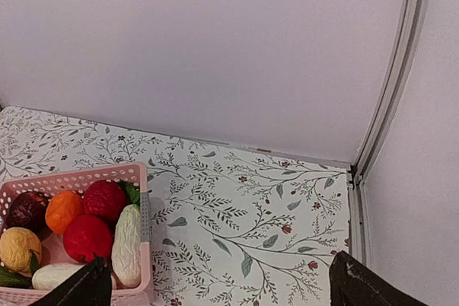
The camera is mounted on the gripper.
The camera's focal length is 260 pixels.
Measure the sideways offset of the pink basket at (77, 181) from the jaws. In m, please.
left 0.233
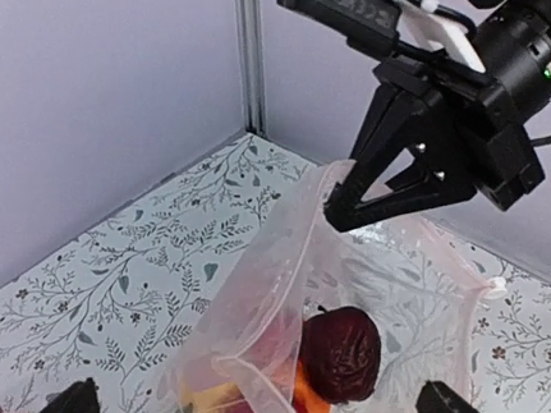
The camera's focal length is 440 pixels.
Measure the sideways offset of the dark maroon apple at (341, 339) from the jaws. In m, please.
right 0.072
